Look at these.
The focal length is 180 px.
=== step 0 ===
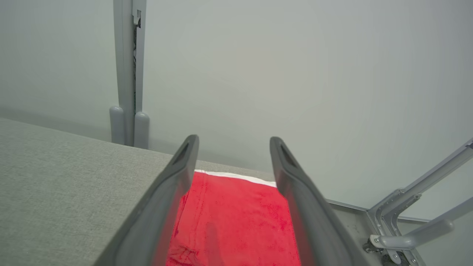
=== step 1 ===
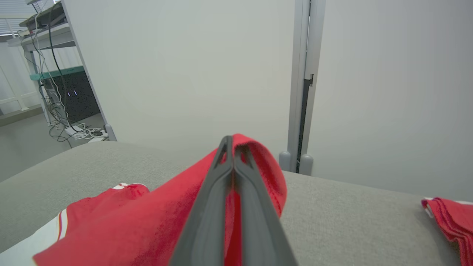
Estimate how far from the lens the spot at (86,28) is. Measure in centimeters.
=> Close to 75.9 centimetres.
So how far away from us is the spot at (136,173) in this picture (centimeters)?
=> The spot at (136,173) sits about 36.7 centimetres away.
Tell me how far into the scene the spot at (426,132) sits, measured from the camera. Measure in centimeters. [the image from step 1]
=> Depth: 42.9 centimetres.
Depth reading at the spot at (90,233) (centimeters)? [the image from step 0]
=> The camera is 16.7 centimetres from the spot at (90,233).
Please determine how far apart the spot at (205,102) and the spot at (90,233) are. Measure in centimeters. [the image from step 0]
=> Straight line: 37.3 centimetres.
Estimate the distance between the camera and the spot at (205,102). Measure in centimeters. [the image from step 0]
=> Roughly 49.2 centimetres from the viewpoint.
